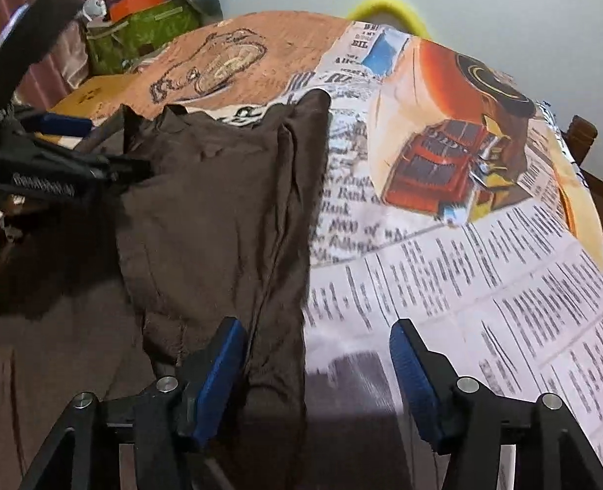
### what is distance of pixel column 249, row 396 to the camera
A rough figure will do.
~11 centimeters.

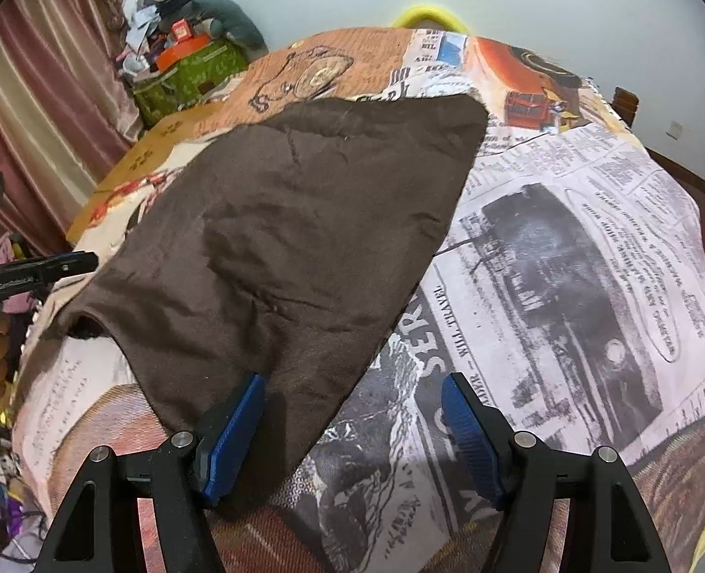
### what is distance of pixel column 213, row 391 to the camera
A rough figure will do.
~12 centimeters.

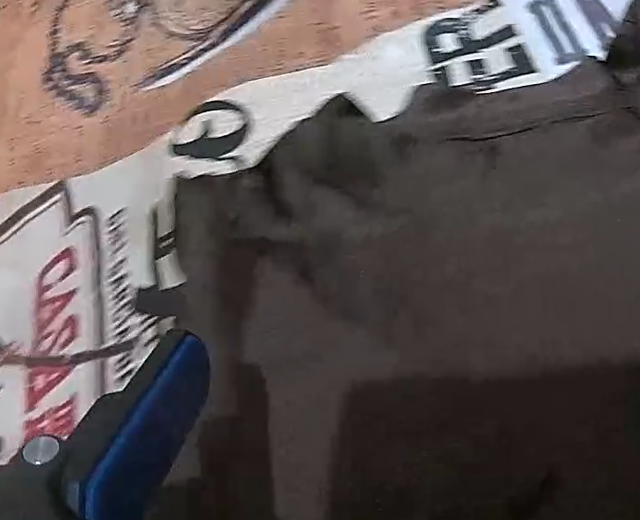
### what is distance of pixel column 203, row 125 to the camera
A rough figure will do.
~26 centimeters.

